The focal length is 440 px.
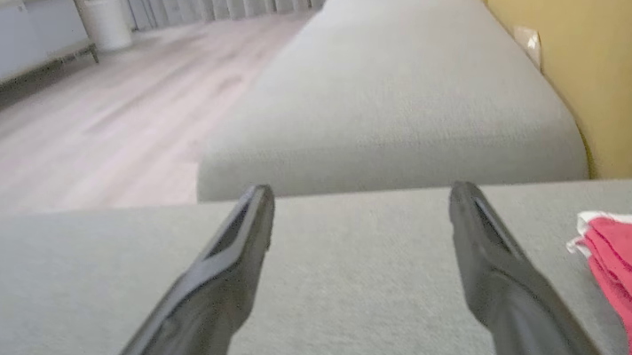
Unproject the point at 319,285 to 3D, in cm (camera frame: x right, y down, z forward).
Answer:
(0.3, 7.4, 30.2)

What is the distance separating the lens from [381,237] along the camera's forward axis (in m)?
0.34

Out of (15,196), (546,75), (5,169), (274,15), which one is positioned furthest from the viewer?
(274,15)

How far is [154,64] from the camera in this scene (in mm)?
2752

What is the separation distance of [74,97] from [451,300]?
101.81 inches

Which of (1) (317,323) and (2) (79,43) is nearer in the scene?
(1) (317,323)

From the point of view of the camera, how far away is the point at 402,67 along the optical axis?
724 mm

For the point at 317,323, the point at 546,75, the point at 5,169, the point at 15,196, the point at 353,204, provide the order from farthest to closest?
the point at 5,169
the point at 15,196
the point at 546,75
the point at 353,204
the point at 317,323

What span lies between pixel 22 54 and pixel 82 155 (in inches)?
49.53

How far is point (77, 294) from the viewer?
0.35 meters

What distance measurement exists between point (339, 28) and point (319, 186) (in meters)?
0.58

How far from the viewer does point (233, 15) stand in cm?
383.5

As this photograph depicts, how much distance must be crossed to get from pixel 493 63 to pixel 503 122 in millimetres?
200

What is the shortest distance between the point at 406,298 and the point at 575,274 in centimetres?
11.1

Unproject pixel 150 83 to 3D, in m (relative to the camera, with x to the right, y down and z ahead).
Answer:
(-0.872, -0.498, 2.381)

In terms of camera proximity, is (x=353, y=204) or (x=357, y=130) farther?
(x=357, y=130)

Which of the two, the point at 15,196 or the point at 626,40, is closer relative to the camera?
the point at 626,40

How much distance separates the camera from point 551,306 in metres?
0.07

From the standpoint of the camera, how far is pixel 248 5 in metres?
3.77

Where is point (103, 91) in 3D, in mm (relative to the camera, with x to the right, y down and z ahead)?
(-1127, -458, 2410)

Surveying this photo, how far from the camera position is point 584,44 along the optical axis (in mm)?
567

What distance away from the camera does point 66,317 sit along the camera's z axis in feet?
1.07

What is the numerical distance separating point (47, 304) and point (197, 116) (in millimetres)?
1525
